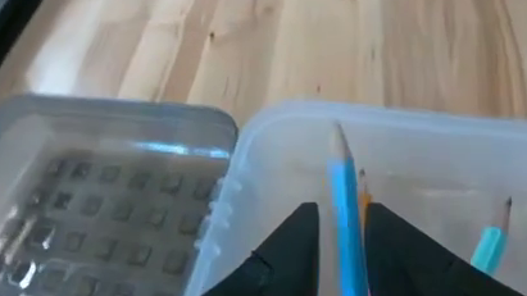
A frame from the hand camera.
How far must the end effector move forward until its tips are level with the supply box near (448, 163) in inches? Format: JSON
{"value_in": 2.4}
aim check on the supply box near (448, 163), tolerance 1.3 inches
Format: JSON
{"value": false}
